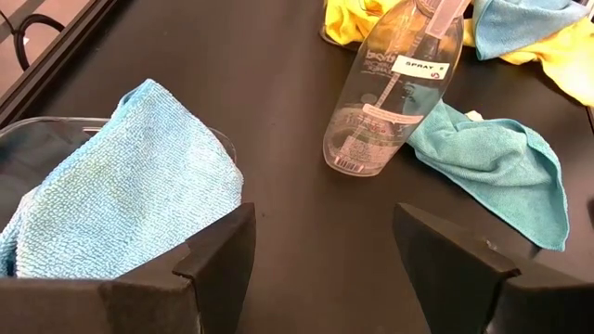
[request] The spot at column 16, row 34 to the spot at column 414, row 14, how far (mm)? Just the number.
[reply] 1428
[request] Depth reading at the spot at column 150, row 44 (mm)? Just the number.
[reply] 403
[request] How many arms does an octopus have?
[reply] An octopus has eight arms.
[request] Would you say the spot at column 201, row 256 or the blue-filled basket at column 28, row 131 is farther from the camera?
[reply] blue-filled basket at column 28, row 131
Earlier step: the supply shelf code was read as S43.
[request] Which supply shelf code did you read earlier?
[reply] The supply shelf code was S43.
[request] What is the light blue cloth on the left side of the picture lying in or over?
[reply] The light blue cloth is draped over a clear container.
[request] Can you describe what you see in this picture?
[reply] Your two dark gripper fingers are above a dark surface with a clear spray bottle, several blue and teal cloths, some yellow fabric and a see-through container.
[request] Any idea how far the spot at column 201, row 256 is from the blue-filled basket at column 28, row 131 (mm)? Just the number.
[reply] 363
